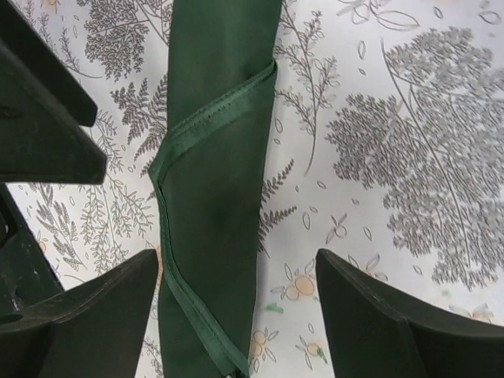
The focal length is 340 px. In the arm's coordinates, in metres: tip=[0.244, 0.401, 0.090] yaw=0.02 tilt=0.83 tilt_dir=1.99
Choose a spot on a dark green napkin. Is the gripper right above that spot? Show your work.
Dark green napkin: pixel (206, 172)
Spot straight below the gripper: (281, 230)
Offset right in the image: about -0.032 m
Offset up in the image: about 0.036 m
Image right, in the arm's axes = (cos(yaw), sin(yaw)) = (cos(0.02), sin(0.02)) = (1.000, 0.020)
Image up, in the arm's axes = (-sin(yaw), cos(yaw)) = (-0.020, 1.000)
Move = offset right * image right + offset up * image up = -0.032 * (1.000, 0.020) + 0.036 * (-0.020, 1.000) = (-0.033, 0.035) m
Target = tip + move = (0.244, 0.401) + (-0.033, 0.035) = (0.211, 0.436) m
Distance to move = sqrt((-0.033)^2 + 0.035^2) = 0.048 m
Lined up (within 0.02 m)? 0.048 >= 0.02, so no
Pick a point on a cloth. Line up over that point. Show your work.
Cloth: pixel (390, 165)
Spot straight below the gripper: (281, 230)
Offset right in the image: about 0.061 m
Offset up in the image: about 0.040 m
Image right, in the arm's axes = (cos(yaw), sin(yaw)) = (cos(0.02), sin(0.02)) = (1.000, 0.020)
Image up, in the arm's axes = (-sin(yaw), cos(yaw)) = (-0.020, 1.000)
Move = offset right * image right + offset up * image up = 0.061 * (1.000, 0.020) + 0.040 * (-0.020, 1.000) = (0.060, 0.041) m
Target = tip + move = (0.244, 0.401) + (0.060, 0.041) = (0.304, 0.442) m
Distance to move = sqrt(0.060^2 + 0.041^2) = 0.073 m
Already lined up (within 0.02 m)? 0.073 >= 0.02, so no
